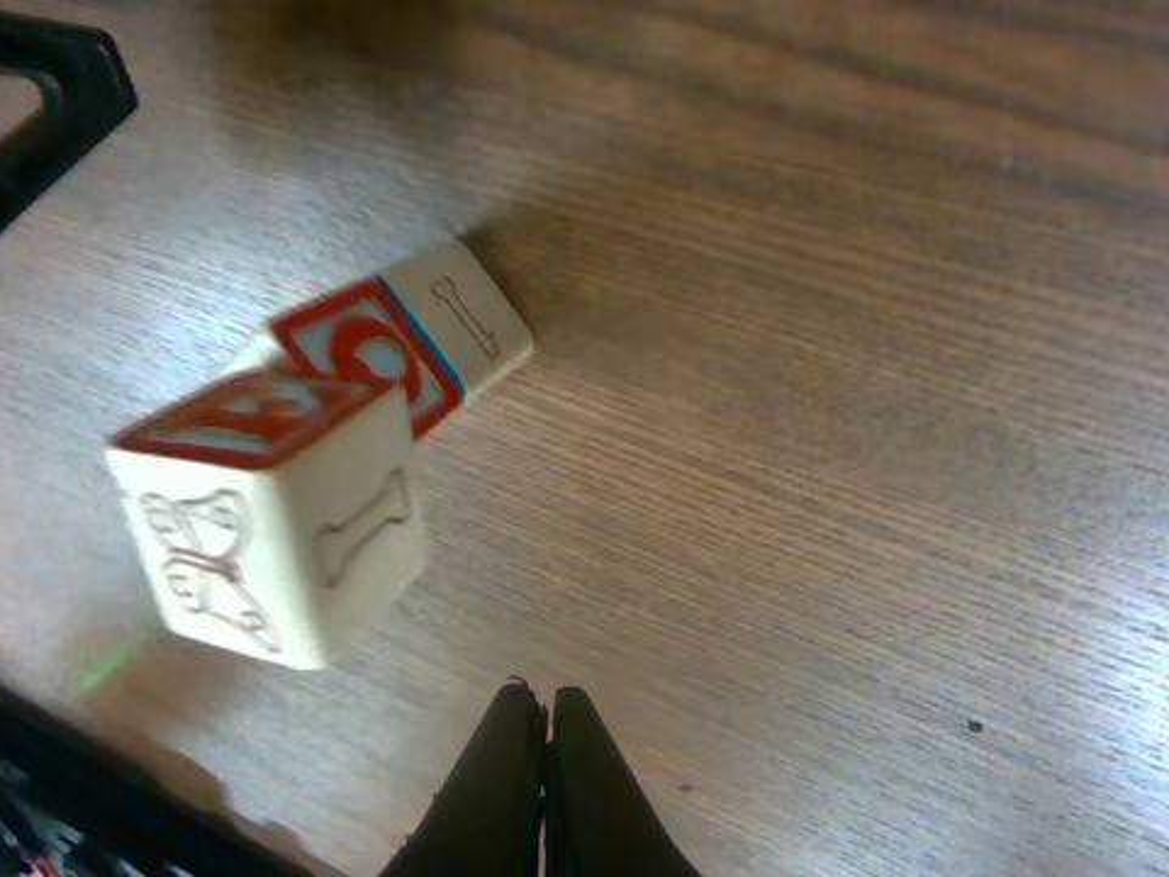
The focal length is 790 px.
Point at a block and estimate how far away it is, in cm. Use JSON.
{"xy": [266, 466], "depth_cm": 10.3}
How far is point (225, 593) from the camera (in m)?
0.12
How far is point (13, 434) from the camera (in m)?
0.28
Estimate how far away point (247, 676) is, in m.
0.28
